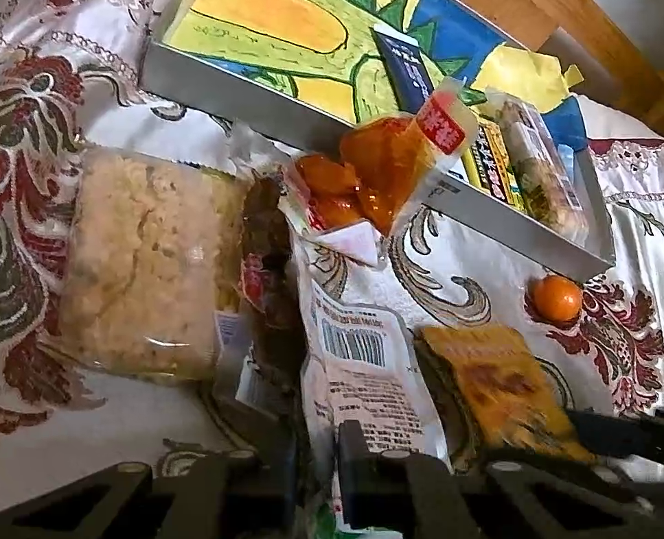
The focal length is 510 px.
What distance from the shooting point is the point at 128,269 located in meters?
0.169

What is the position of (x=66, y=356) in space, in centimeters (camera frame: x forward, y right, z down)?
(14.9, -8.7, 2.7)

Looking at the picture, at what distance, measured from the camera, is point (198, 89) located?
25.8cm

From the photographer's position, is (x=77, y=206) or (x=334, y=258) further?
(x=334, y=258)

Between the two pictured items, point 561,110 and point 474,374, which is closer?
point 474,374

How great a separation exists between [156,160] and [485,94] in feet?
0.993

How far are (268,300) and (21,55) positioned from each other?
16.9cm

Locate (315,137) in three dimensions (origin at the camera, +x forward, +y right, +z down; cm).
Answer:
(28.0, -0.9, -7.4)

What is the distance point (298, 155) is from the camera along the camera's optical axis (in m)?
0.282

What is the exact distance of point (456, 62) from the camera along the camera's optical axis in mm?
436

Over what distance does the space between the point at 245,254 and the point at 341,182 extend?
0.086m

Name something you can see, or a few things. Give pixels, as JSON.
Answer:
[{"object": "white packet", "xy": [357, 356]}]

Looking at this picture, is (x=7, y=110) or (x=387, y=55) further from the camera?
(x=387, y=55)

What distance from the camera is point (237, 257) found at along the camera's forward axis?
0.632 feet

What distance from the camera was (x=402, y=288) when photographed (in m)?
0.265

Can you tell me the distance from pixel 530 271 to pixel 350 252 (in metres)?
0.159

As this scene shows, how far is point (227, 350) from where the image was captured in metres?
0.168

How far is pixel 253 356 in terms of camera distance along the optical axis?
0.559 ft
